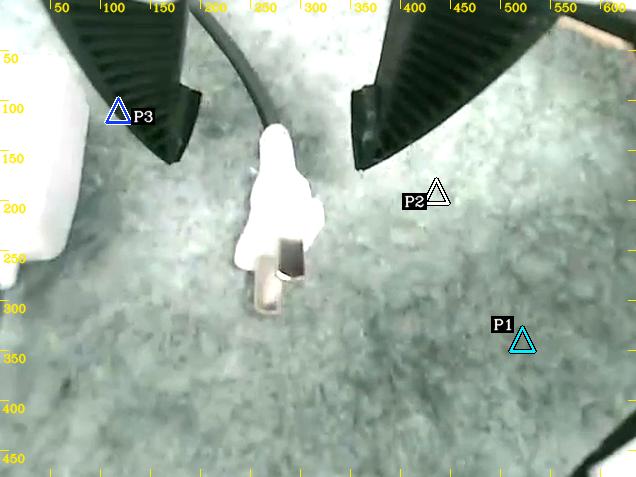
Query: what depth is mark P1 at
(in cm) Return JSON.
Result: {"answer_cm": 12.1}
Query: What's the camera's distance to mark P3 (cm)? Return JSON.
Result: {"answer_cm": 10.4}
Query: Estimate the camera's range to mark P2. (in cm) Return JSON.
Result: {"answer_cm": 13.9}
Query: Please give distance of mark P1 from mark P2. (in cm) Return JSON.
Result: {"answer_cm": 4.3}
